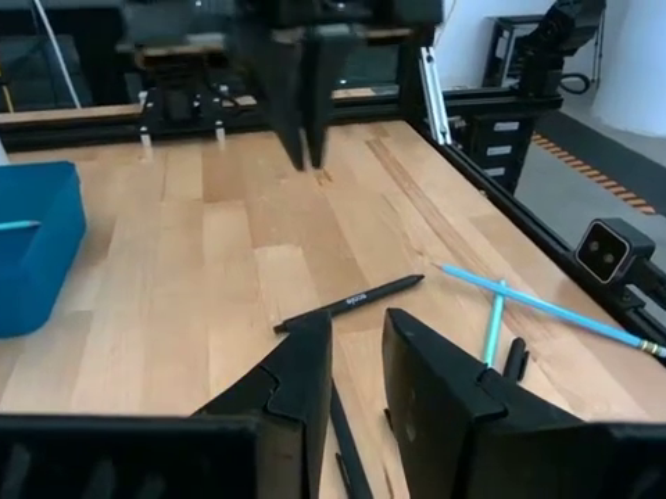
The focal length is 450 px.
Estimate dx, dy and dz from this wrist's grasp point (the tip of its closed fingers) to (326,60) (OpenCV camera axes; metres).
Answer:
(-0.010, -0.131, 0.154)

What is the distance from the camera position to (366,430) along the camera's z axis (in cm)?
28.7

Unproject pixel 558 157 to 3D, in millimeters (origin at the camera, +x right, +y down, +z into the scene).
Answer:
(1310, -537, 2659)

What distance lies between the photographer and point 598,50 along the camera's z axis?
3.224m

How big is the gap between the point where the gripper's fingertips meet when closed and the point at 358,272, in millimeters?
310

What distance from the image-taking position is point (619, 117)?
2.987 metres

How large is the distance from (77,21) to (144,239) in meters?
0.665

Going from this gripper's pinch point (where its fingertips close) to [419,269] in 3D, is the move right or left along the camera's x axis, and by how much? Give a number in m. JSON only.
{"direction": "right", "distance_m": 0.075}

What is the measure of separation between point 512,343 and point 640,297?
0.454ft

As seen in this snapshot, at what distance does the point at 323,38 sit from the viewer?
256mm

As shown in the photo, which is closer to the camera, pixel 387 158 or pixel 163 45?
pixel 163 45

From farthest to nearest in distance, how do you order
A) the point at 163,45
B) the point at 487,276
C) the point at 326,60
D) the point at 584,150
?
the point at 584,150 > the point at 487,276 > the point at 326,60 > the point at 163,45

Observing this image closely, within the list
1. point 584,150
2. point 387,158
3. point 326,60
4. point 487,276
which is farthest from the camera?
point 584,150

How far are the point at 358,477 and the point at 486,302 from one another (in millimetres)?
196

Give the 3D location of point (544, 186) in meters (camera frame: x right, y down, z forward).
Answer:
(1.085, -0.324, 2.345)

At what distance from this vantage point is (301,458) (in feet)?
0.180

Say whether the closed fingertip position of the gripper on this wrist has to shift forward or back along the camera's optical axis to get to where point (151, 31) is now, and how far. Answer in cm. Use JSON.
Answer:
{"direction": "forward", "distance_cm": 11.9}

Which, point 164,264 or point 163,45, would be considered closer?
point 163,45

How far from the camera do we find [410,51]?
2.256ft

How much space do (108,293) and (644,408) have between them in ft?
1.381

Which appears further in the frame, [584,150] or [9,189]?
[584,150]

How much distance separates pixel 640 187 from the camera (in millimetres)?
2328

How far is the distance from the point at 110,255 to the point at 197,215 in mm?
102

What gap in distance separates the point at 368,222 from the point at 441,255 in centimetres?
9.0

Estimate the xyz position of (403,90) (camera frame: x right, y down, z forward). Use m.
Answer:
(0.111, -0.254, 0.726)

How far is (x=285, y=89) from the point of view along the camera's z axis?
26.4 centimetres

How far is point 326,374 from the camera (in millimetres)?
81
